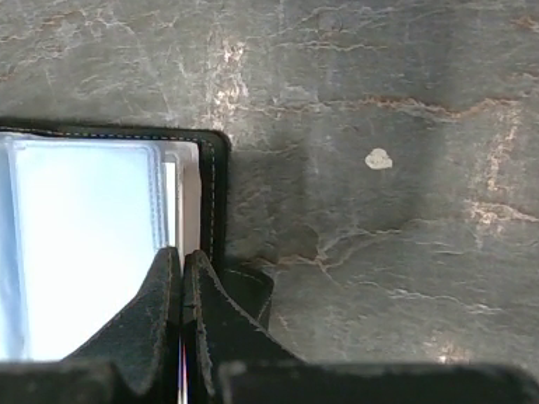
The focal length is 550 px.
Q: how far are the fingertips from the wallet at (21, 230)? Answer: 7.8 centimetres.
